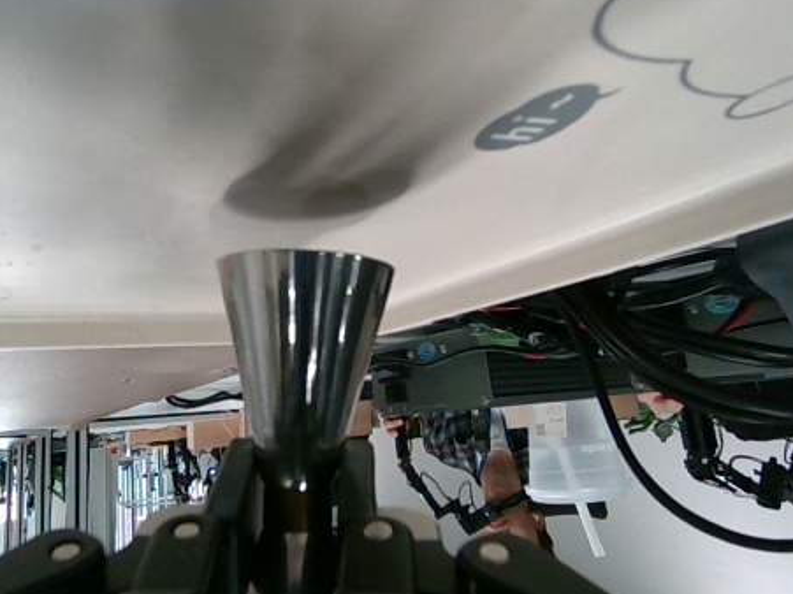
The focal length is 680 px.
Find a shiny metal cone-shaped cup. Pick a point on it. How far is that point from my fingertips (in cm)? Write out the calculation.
Where the fingertips would meet: at (298, 505), depth: about 16.4 cm
Shiny metal cone-shaped cup: at (303, 306), depth: about 13.3 cm
Ahead = object depth - fingertip depth = 13.3 - 16.4 = -3.1 cm
Right of the fingertips: about 0.3 cm
Down from the fingertips: about -5.1 cm
Total distance = sqrt(ahead^2 + right^2 + down^2) = sqrt((-3.1)^2 + 0.3^2 + (-5.1)^2) = 6.0 cm
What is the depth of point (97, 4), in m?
0.081
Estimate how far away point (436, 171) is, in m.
0.147
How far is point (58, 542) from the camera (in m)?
0.111
